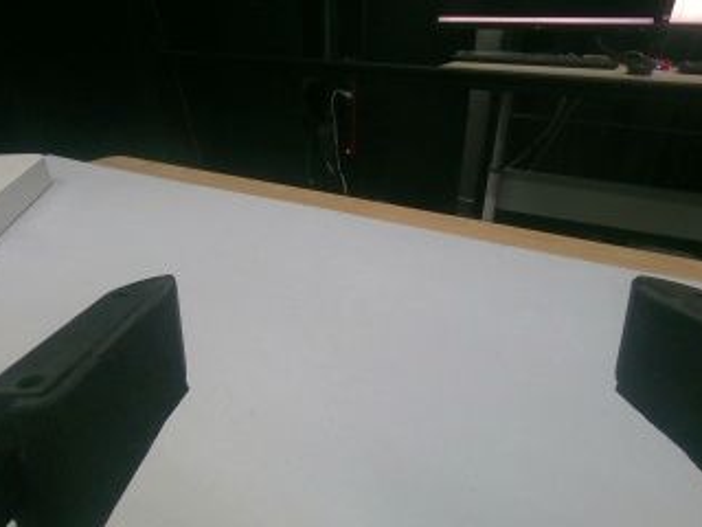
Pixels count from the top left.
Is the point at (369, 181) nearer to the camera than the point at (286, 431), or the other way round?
The point at (286, 431)
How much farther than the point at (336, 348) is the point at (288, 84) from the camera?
1.314 meters
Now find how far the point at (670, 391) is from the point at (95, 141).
1.413 meters
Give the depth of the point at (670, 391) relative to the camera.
0.083 meters
